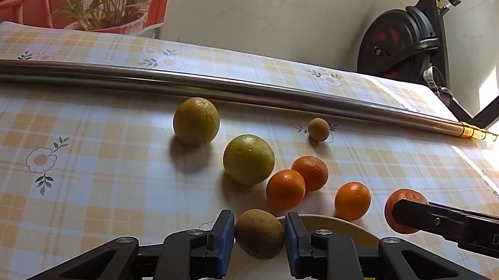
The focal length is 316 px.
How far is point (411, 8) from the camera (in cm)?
114.8
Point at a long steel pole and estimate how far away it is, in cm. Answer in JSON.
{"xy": [178, 82], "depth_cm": 34.7}
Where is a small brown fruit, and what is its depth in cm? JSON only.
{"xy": [319, 129], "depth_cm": 37.0}
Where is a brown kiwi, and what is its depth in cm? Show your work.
Location: (259, 233)
Opposite edges: (259, 209), (259, 259)
Size in pixels = 259 - 209 = 50 px
Physical size ≈ 2.3 cm
Distance = focal length · physical size / size in pixels = 316 · 2.3 / 50 = 14.5 cm
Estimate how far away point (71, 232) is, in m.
0.205
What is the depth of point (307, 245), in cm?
10.8
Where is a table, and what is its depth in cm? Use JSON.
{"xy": [52, 196], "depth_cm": 22.0}
